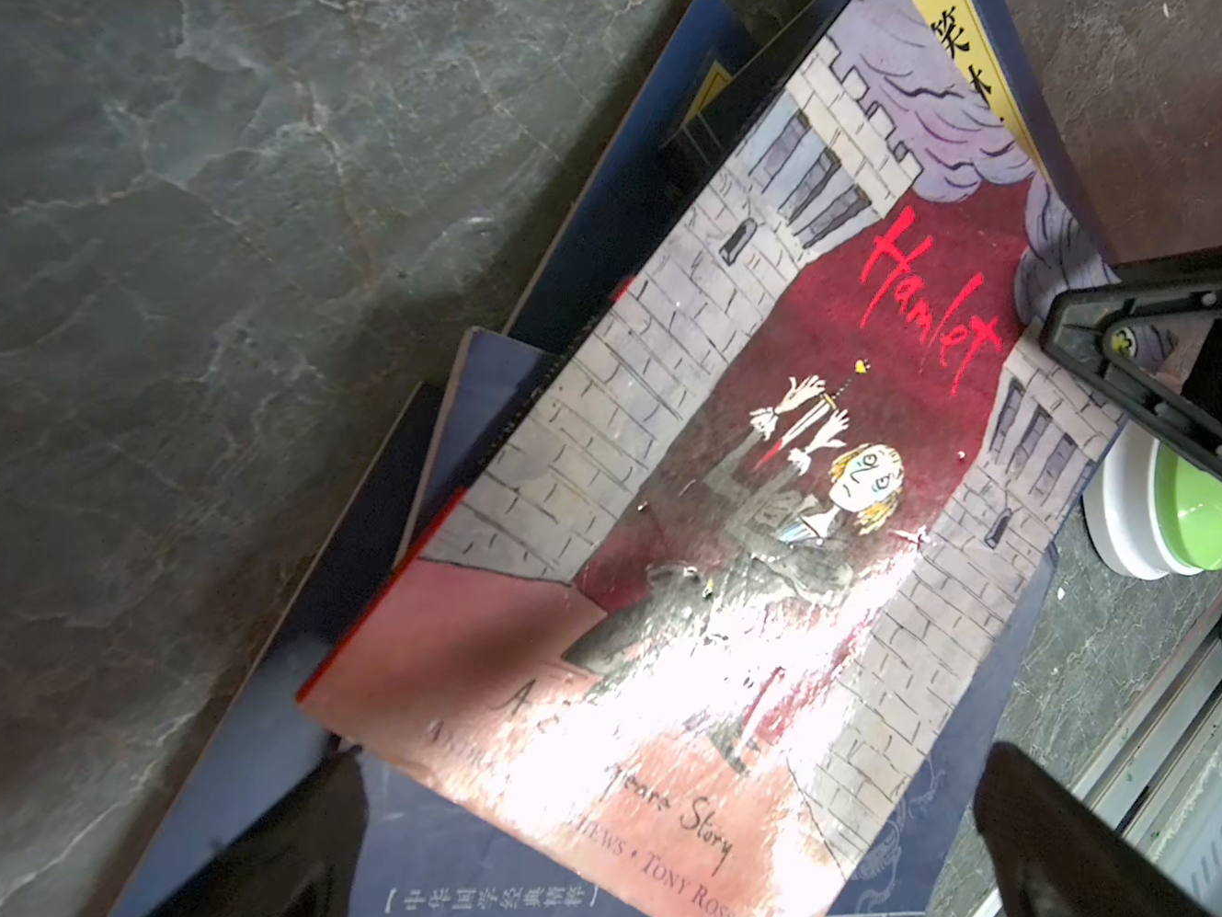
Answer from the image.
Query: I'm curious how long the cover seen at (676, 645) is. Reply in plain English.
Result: I'd put the cover seen at (676, 645) at 7.9 inches.
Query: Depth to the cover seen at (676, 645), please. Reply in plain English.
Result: It's roughly 5.6 inches from the lens.
